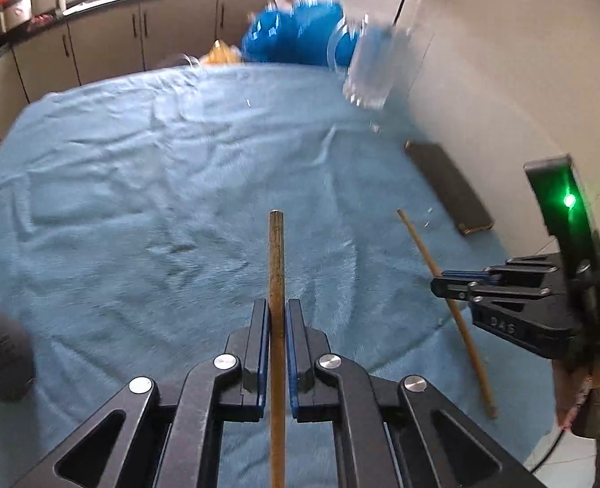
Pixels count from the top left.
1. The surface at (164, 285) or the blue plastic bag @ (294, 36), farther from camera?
The blue plastic bag @ (294, 36) is deeper.
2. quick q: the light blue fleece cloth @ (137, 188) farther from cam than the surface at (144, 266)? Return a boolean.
true
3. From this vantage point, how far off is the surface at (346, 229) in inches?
Roughly 10.1 in from the viewpoint.
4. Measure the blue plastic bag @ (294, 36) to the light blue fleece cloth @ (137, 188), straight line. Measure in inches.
Just about 22.4 in.
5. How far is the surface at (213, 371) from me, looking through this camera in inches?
I'd estimate 2.7 in.
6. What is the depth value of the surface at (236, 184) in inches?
Somewhere near 10.0 in.
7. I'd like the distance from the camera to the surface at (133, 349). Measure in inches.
The depth is 6.1 in.
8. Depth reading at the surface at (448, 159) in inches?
It's about 14.2 in away.
